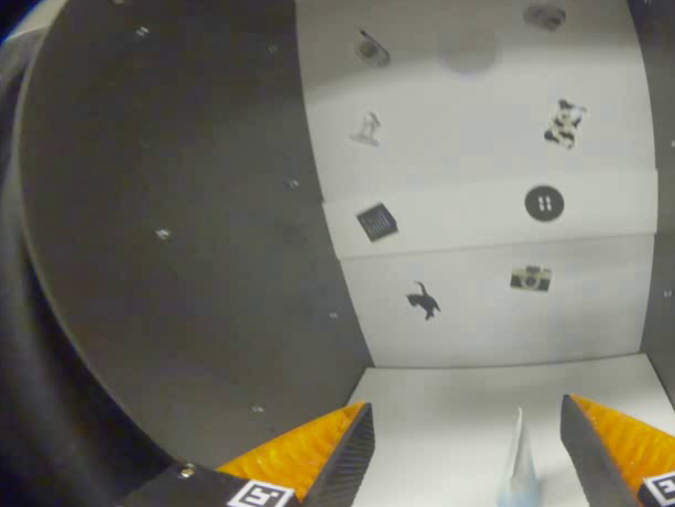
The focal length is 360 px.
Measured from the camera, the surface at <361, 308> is 0.42 meters away.
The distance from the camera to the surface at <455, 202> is 0.33 meters.
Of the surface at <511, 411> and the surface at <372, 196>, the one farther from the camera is the surface at <372, 196>.
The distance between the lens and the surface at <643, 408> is 0.21 meters.
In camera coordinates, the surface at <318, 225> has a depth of 0.38 meters.
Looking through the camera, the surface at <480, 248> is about 0.34 meters away.
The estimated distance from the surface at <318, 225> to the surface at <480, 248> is 0.17 meters.
